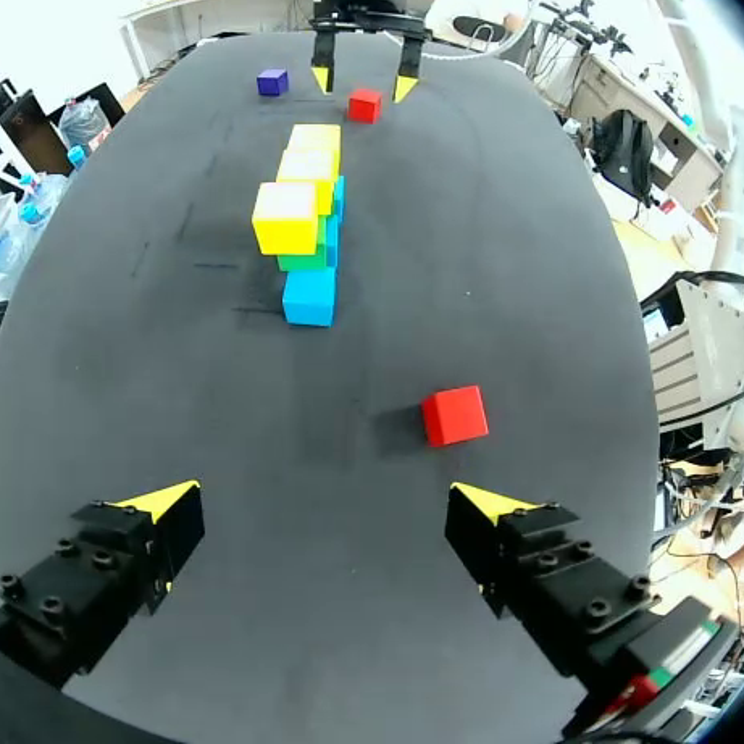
Question: Suppose the image is rotated so its left edge becomes the top edge. Would the red cube @ x=454, y=413 be below or above the purple cube @ x=273, y=83?
Answer: below

Question: From the camera's view, which side of the red cube @ x=454, y=413 should I push, left or right, to slide it away from the blue cube @ x=310, y=292?
Answer: left

Question: If a robot cleared objects in order of distance from the camera, farthest first, would the purple cube @ x=273, y=83 be cleared before the blue cube @ x=310, y=292?
Answer: yes

Question: To touch the red cube @ x=454, y=413, would the camera have to travel farther than the purple cube @ x=273, y=83 is from it?
Answer: no

